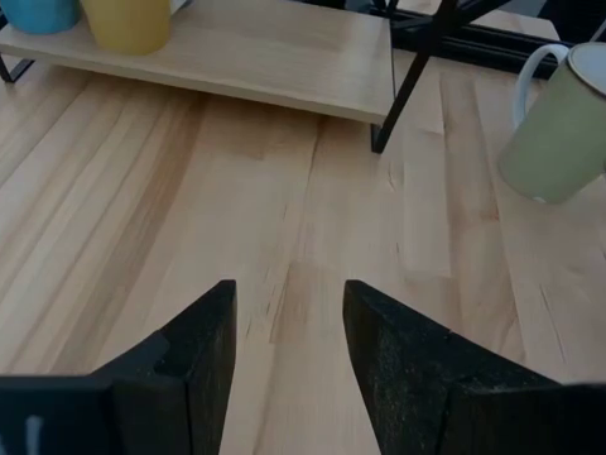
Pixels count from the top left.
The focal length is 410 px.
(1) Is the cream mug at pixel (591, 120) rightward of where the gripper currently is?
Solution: Yep
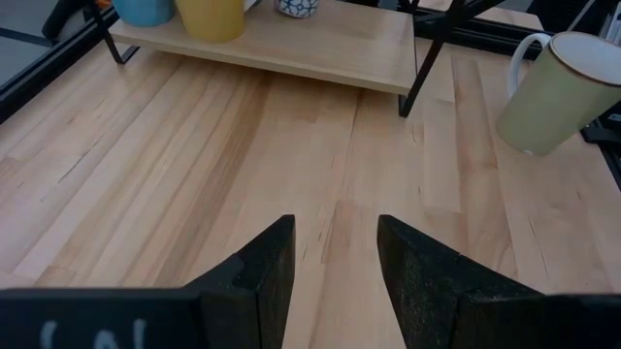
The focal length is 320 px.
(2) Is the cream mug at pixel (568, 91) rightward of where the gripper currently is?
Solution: Yep
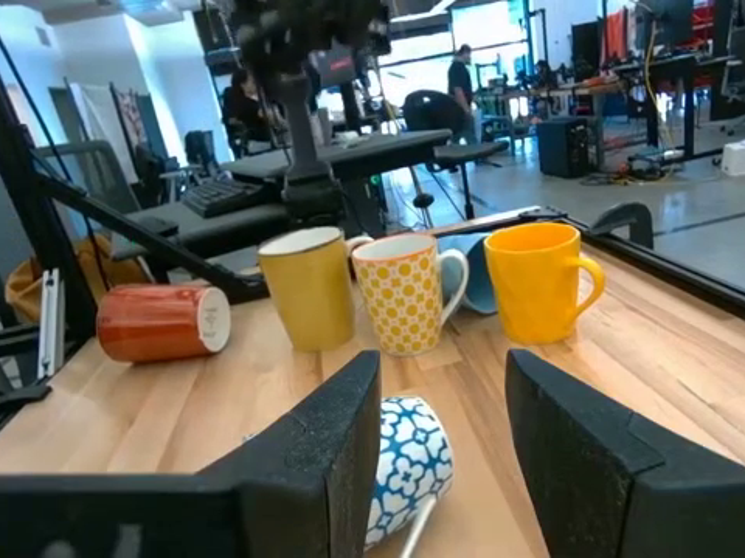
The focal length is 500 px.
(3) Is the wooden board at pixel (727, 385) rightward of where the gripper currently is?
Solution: Yep
